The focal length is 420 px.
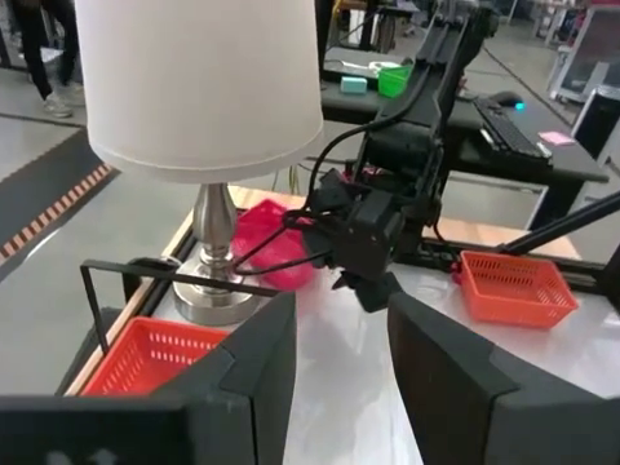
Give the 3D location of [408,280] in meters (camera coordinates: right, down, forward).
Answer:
(0.163, 0.080, 0.692)

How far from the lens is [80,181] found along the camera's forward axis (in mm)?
2391

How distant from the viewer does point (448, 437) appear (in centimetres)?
7.1

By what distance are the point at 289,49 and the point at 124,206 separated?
83.65 inches

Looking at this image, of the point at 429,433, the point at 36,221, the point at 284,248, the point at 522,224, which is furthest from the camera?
the point at 522,224

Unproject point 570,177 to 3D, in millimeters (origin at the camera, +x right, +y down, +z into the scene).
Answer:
(618, -130, 992)

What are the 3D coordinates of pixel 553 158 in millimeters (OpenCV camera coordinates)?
(602, -184, 1035)

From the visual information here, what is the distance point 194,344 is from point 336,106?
0.675 metres

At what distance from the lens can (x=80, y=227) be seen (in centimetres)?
205.9

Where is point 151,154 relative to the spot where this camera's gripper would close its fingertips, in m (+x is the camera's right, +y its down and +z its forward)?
(-0.151, -0.090, 0.265)

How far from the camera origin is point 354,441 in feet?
1.498

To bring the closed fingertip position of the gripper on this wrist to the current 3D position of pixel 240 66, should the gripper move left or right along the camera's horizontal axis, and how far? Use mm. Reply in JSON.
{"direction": "left", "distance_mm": 66}

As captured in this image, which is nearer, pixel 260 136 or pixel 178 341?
pixel 260 136

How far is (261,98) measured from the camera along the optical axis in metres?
0.368

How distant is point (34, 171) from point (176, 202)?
0.903 meters

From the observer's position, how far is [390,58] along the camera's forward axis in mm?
1266

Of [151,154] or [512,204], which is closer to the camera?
[151,154]

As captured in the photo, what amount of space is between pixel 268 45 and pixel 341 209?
215mm

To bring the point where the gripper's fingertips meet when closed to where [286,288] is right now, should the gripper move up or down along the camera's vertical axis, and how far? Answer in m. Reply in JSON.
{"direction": "down", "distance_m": 0.065}

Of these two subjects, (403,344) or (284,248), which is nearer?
(403,344)

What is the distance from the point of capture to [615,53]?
300.8cm

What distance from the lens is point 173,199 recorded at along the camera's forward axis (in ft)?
7.705

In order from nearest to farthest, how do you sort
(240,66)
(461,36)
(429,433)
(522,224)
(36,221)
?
(429,433) → (240,66) → (461,36) → (36,221) → (522,224)

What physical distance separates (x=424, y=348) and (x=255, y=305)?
538 millimetres

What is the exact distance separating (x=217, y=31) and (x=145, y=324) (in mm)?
351

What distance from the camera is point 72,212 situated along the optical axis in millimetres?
2147

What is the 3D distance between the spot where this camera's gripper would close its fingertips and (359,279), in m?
0.396
